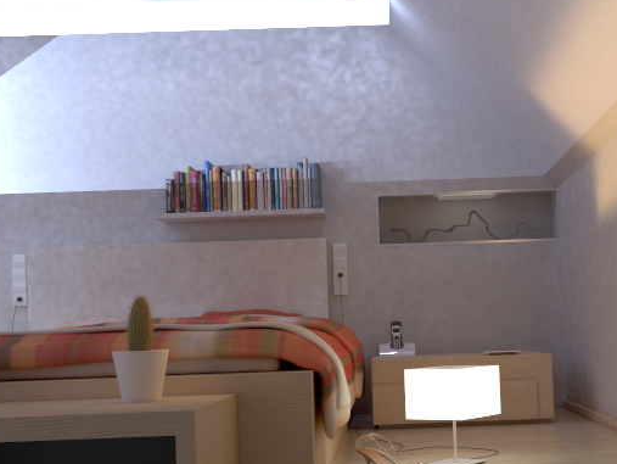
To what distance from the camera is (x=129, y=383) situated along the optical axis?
2789 millimetres

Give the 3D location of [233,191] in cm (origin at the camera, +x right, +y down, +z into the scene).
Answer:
(-41, -22, 597)

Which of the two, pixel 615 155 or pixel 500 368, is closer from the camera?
pixel 615 155

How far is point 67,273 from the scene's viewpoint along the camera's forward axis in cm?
610

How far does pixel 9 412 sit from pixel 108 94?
12.7 ft

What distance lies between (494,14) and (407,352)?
79.8 inches

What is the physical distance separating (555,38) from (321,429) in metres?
1.76

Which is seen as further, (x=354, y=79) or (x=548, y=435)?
(x=354, y=79)

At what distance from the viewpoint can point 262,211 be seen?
592 centimetres

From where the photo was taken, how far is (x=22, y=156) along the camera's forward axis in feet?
20.6

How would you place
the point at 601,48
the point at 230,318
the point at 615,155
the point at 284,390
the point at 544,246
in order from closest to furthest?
the point at 284,390 → the point at 601,48 → the point at 615,155 → the point at 230,318 → the point at 544,246

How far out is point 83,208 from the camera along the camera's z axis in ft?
20.4

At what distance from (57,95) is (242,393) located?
3690 mm

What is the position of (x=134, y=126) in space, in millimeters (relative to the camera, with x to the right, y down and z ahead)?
(-974, -595, 6252)

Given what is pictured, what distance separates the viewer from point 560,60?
4.22 m

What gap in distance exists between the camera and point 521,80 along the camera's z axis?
4.90m

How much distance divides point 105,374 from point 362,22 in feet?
11.5

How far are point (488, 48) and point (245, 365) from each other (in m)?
2.35

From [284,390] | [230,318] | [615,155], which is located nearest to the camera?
[284,390]

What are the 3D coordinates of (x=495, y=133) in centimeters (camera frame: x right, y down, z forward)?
(106, -56, 609)

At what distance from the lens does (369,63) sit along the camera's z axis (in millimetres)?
6179

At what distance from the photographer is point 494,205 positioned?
635cm

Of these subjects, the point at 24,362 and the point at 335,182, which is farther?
the point at 335,182
